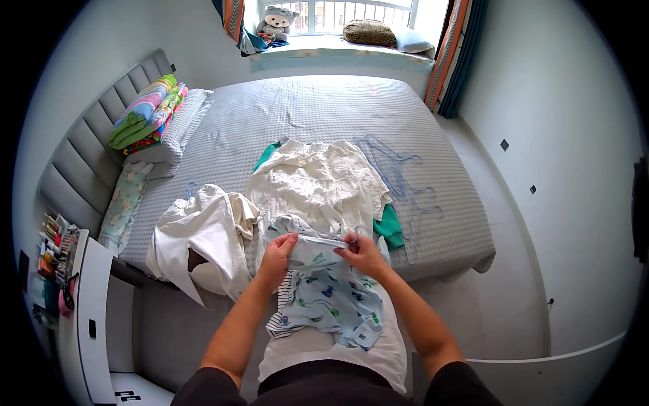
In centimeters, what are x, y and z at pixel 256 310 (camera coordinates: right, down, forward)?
(-14.1, 18.8, 34.1)

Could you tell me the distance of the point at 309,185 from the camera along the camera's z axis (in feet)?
2.49

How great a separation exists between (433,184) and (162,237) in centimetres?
115.7

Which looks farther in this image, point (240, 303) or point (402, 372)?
point (402, 372)

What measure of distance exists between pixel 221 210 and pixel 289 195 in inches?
10.86

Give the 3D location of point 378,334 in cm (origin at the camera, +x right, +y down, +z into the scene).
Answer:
(12.3, 32.6, 47.0)

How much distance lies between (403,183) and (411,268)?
346 mm

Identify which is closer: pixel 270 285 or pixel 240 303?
pixel 240 303

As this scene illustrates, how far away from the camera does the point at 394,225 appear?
0.70 metres

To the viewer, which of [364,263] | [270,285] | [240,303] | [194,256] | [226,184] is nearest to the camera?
[240,303]

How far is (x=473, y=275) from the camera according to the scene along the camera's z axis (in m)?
1.02

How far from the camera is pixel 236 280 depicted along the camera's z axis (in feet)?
1.97

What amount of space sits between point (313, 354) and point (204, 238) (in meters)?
0.54

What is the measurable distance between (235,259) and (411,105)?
1.35 m

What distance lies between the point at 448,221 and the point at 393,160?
357mm

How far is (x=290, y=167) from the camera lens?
31.70 inches

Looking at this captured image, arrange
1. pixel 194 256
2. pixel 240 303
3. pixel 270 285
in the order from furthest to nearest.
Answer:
pixel 194 256
pixel 270 285
pixel 240 303

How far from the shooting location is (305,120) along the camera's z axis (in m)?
1.04

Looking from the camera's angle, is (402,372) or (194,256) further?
(194,256)

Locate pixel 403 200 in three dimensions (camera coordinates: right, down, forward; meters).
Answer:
(0.281, -0.038, 0.782)

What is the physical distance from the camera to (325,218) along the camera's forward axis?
706mm

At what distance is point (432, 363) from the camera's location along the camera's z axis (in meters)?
0.28

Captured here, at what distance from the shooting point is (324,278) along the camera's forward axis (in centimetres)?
56.2
